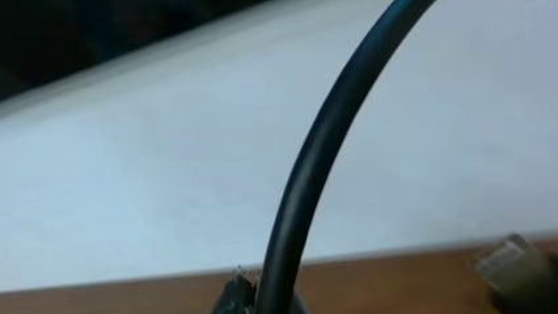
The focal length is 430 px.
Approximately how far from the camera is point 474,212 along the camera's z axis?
0.54 meters

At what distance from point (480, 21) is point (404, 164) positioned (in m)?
0.18

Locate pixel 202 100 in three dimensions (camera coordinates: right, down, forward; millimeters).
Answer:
(-97, -72, 530)

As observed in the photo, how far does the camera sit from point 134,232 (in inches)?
27.29

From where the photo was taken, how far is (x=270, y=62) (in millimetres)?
486

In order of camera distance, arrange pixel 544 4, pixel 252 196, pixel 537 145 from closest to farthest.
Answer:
pixel 544 4
pixel 537 145
pixel 252 196

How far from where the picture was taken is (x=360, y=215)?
0.58m

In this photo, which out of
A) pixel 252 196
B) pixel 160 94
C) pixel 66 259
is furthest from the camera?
pixel 66 259

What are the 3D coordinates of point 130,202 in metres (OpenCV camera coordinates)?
(-0.235, 0.071, 0.655)

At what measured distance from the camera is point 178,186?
61.6 cm

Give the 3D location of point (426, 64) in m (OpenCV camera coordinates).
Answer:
(0.153, -0.096, 0.455)

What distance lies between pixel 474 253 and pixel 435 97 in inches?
9.18

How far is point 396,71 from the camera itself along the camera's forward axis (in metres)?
0.47

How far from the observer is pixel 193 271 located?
719 millimetres

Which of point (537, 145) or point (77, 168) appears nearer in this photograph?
point (537, 145)

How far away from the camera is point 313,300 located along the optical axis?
1.975ft

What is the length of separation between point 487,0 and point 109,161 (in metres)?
0.52

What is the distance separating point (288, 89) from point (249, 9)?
0.362ft

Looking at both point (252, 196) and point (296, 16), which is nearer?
point (296, 16)

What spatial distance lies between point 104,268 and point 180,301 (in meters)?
0.18

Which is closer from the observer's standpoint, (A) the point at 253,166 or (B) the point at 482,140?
(B) the point at 482,140

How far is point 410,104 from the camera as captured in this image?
480 mm

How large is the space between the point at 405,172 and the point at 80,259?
0.60m
